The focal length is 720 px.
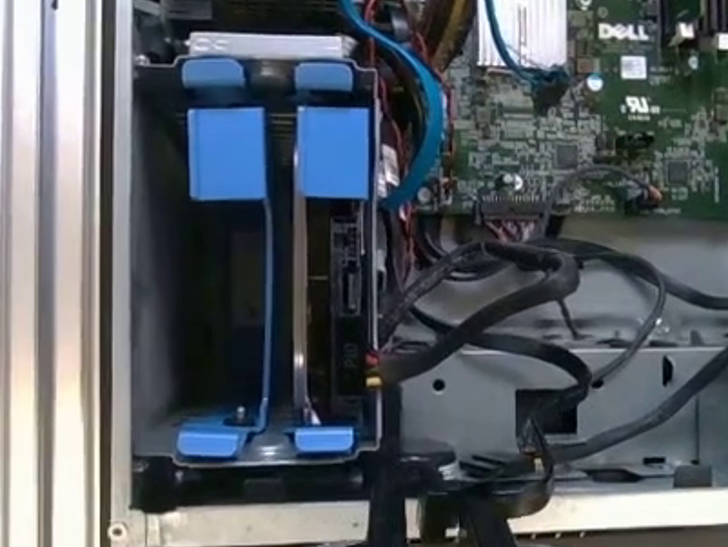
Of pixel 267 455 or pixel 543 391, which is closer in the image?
pixel 267 455

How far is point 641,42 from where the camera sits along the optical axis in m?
0.36

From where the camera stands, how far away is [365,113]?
21.0 cm

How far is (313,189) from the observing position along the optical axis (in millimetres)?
207

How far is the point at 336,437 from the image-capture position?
199 millimetres

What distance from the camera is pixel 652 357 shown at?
27.5cm

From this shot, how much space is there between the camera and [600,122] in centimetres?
36.0

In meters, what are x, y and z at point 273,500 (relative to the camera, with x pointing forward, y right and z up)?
(0.193, -0.024, -0.061)

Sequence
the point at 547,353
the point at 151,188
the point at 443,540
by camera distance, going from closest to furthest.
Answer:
the point at 443,540 → the point at 151,188 → the point at 547,353

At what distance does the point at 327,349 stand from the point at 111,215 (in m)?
0.07

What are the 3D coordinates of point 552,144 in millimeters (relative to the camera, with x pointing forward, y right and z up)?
(356, 94, 64)

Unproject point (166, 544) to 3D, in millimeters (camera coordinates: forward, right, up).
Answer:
(186, -52, -71)

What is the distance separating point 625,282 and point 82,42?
11.74 inches

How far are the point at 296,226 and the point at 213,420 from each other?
0.07 meters

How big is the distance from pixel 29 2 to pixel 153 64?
0.645 ft

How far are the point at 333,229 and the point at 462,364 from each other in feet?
0.28

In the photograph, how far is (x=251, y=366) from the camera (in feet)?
1.14

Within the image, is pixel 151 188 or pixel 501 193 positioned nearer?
pixel 151 188

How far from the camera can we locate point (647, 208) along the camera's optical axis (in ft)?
1.15

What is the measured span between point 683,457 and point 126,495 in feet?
0.67

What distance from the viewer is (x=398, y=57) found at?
0.829 ft

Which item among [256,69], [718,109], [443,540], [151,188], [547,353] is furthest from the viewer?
[718,109]

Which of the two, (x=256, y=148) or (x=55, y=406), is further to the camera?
(x=55, y=406)
